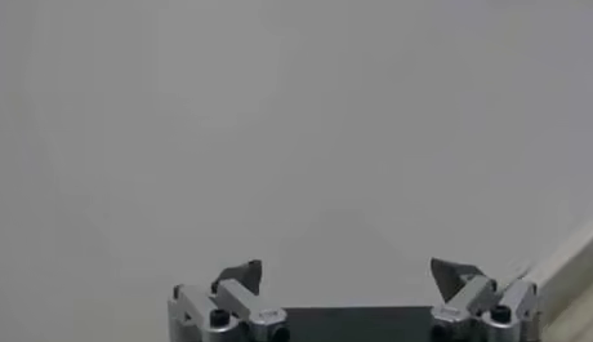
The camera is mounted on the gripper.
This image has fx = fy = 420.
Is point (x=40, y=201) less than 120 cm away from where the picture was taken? yes
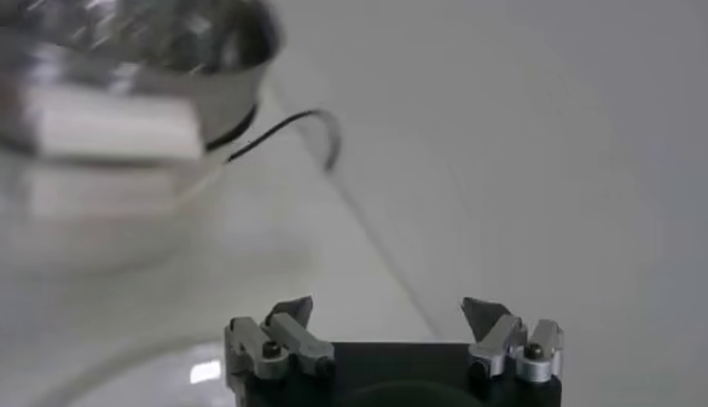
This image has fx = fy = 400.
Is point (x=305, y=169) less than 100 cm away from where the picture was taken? yes
